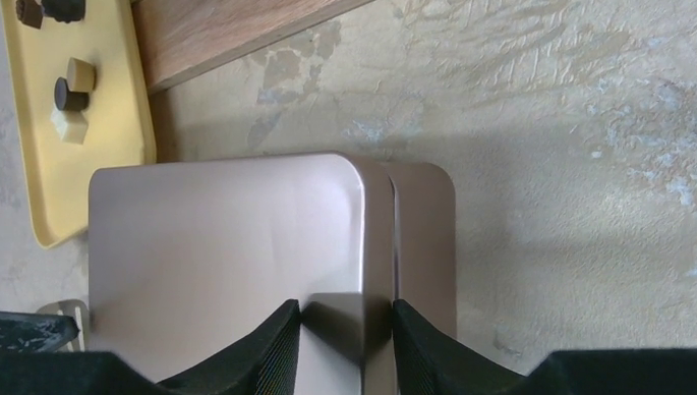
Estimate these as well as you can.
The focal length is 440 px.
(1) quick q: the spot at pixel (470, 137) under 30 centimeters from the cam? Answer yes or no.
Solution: Yes.
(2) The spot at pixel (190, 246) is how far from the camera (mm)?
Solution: Roughly 191 millimeters from the viewpoint.
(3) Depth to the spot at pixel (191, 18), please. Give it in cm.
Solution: 27.8 centimeters or so.
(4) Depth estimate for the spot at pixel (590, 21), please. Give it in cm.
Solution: Roughly 15.8 centimeters.
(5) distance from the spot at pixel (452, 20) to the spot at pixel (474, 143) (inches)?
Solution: It comes to 2.1 inches.
